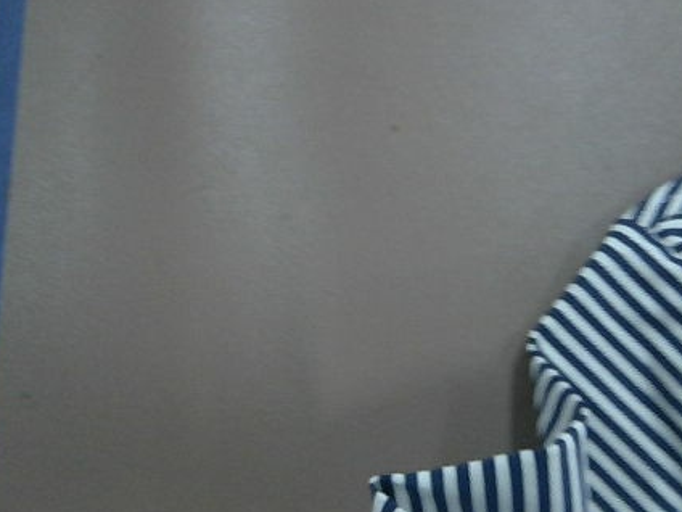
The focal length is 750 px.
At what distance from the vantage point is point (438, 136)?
0.786 ft

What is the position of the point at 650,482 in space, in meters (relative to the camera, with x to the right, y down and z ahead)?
(0.086, 0.063, 0.205)

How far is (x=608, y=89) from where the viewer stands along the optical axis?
0.250m

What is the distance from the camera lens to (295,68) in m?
0.244

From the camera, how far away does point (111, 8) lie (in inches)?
9.68

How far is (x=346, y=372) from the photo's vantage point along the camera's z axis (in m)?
0.212

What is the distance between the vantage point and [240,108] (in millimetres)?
238

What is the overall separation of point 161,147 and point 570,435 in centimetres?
14.4

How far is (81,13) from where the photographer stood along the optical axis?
0.245m

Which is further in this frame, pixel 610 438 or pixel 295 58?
pixel 295 58

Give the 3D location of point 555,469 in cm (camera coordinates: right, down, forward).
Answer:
(5.1, 5.1, 17.8)

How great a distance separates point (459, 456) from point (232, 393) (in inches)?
2.54

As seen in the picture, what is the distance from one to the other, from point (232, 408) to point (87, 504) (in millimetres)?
42

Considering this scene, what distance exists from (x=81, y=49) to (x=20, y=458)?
124 millimetres

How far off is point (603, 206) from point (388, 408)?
9.5 centimetres

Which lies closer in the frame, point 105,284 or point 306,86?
point 105,284

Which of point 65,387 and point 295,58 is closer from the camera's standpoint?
point 65,387

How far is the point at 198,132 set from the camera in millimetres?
234

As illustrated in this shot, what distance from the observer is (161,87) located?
0.781 ft

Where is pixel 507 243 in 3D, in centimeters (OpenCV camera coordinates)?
(5.2, -0.4, 22.9)

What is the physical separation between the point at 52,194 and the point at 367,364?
10.4cm
